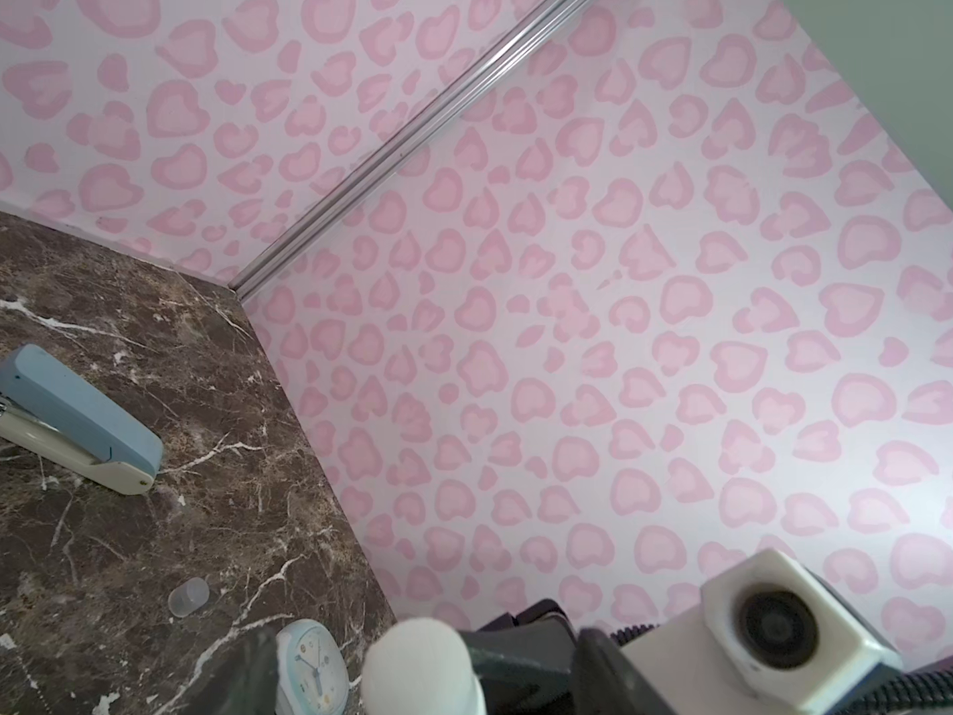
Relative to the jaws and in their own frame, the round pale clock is 11.1 cm left, 36.4 cm down and 23.1 cm forward.
